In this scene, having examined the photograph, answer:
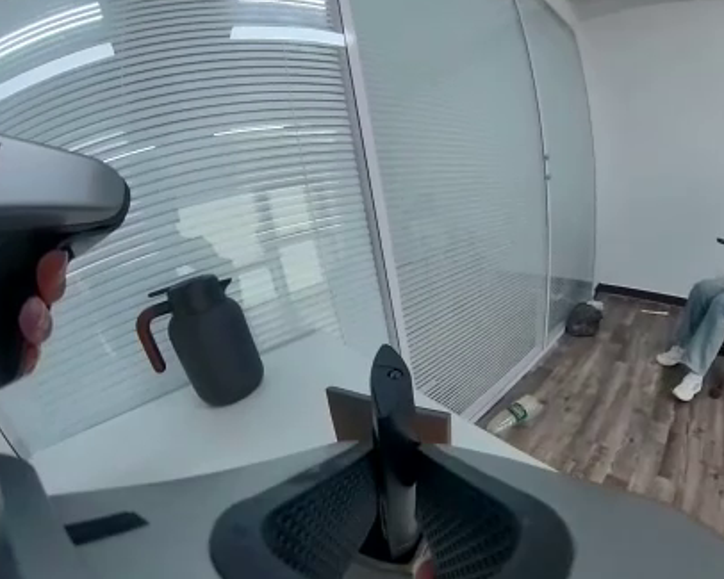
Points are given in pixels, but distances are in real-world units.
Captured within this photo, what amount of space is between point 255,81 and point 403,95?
0.406 m

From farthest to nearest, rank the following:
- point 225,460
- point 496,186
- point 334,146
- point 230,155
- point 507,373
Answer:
point 507,373
point 496,186
point 334,146
point 230,155
point 225,460

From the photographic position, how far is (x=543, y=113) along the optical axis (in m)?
1.064

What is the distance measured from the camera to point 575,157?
1.300 meters

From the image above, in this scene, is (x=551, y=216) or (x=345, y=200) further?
(x=551, y=216)

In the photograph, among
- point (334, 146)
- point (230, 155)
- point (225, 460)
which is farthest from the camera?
point (334, 146)

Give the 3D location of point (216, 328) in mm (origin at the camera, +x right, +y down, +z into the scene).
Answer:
(-233, 59, 411)

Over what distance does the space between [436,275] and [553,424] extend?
2.953 ft

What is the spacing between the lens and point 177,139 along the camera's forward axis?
1.586 feet

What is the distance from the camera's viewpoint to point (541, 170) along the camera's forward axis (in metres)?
1.104

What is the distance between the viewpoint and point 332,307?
0.709m

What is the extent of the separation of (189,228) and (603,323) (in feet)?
7.613

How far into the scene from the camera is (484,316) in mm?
1016

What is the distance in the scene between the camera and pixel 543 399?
108.7 centimetres

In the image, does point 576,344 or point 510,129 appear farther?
point 576,344

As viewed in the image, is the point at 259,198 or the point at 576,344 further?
the point at 576,344

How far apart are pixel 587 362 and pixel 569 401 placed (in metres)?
0.378

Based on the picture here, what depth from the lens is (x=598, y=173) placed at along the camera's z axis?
5.084 feet

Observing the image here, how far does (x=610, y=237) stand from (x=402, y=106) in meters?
2.090

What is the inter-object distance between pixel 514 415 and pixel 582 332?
95.8 centimetres

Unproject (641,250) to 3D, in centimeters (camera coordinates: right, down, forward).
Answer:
(217.2, -37.0, 147.0)

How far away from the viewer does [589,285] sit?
5.617 feet

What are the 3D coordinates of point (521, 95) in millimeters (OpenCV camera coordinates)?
(691, -913, 968)
